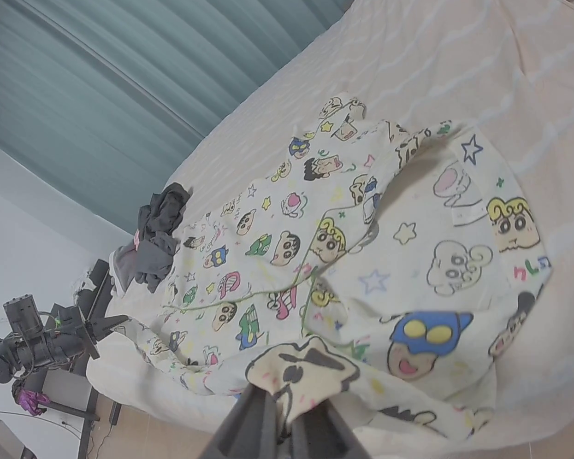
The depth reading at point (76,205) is 6.8 ft.
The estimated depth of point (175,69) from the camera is 4.5 ft.
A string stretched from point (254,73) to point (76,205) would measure 7.6 ft.
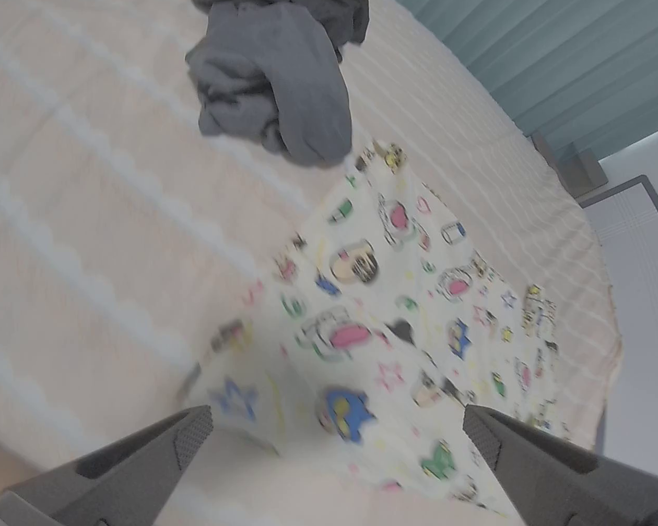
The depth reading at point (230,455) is 0.5 ft.
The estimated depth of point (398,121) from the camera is 1.3 ft.
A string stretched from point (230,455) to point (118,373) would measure 0.3 ft.
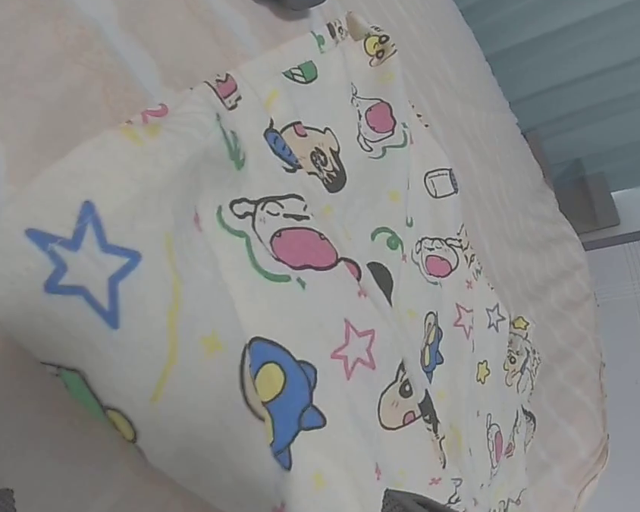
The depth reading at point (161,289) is 0.3 ft.
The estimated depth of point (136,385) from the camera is 0.3 ft.
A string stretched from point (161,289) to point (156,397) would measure 0.1 ft.
